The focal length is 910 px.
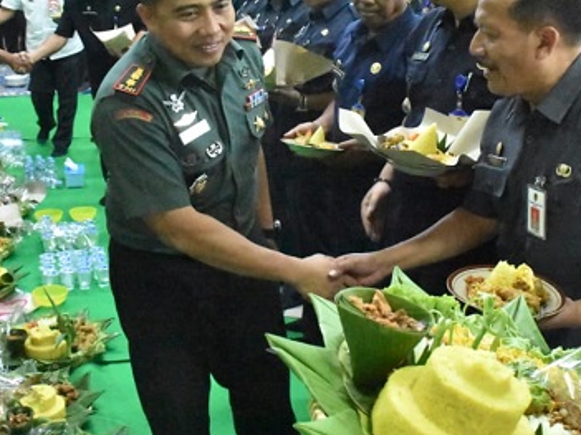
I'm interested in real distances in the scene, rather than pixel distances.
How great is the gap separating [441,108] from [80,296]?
208 centimetres

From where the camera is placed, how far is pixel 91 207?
5.25 metres

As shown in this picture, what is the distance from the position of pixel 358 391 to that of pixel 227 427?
173 centimetres

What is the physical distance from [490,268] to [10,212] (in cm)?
298

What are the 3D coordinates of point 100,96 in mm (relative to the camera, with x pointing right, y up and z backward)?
(-437, 279, -2100)

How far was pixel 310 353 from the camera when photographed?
154cm

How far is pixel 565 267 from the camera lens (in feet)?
6.70

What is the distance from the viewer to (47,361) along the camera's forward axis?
3394 millimetres

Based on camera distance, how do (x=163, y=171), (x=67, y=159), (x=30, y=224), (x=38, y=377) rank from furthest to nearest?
(x=67, y=159) > (x=30, y=224) > (x=38, y=377) > (x=163, y=171)

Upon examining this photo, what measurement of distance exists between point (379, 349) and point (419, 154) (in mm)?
1039

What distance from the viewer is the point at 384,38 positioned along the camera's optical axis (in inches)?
136

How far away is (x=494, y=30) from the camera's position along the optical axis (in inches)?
81.6

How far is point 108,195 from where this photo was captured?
7.21 feet

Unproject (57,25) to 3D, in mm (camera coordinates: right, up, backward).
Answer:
(-1669, 1376, -6524)

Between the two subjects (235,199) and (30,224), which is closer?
(235,199)

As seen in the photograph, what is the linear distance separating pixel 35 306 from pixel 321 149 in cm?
163

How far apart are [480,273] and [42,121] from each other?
529cm

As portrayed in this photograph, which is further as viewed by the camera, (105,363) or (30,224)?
(30,224)

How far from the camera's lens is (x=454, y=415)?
1.25 metres

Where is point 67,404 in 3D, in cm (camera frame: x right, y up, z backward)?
(-75, -63, -314)

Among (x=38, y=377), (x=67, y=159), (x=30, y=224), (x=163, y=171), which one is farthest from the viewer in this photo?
(x=67, y=159)

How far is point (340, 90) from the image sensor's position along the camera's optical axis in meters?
3.62

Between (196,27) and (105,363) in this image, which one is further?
(105,363)
